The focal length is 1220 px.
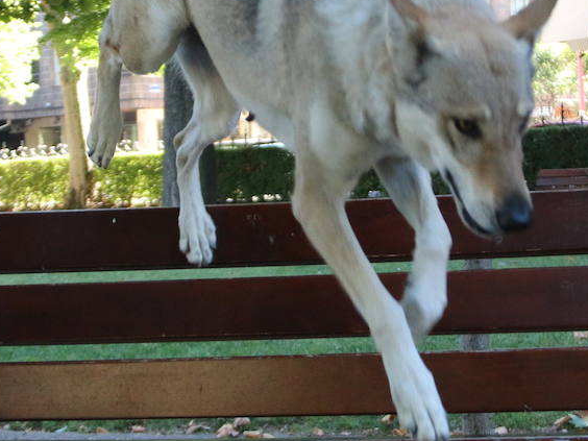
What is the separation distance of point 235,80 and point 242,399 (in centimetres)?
103

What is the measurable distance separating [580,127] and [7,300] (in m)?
18.6

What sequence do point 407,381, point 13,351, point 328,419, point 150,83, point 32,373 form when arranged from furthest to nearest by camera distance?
1. point 150,83
2. point 13,351
3. point 328,419
4. point 32,373
5. point 407,381

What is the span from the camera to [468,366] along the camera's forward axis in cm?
346

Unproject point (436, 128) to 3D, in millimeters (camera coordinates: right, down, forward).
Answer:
(327, -211, 2823)

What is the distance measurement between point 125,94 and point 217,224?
44.8 metres

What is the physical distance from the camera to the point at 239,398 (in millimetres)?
3482

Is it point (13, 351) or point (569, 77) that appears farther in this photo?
point (569, 77)

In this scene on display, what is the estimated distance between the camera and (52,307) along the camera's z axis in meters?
3.65

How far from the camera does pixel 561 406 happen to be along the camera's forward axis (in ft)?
11.1

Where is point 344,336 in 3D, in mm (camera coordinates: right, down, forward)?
(146, 336, 3535)

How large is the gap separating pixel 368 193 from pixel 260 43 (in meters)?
14.1

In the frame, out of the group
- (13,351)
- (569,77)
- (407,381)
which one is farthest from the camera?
(569,77)

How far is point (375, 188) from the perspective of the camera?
18690mm

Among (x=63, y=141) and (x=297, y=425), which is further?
(x=63, y=141)

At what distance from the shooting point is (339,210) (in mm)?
3238

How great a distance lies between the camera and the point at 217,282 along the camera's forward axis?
3576 mm

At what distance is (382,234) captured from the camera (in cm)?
368

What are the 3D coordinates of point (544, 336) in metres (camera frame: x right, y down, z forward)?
(1.53, 0.71, 7.51)

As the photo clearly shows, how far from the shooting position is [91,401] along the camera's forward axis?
11.6 feet

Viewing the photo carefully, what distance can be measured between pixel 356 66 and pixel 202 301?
91 cm

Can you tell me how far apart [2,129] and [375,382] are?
5238 cm

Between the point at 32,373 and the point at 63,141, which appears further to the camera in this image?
the point at 63,141
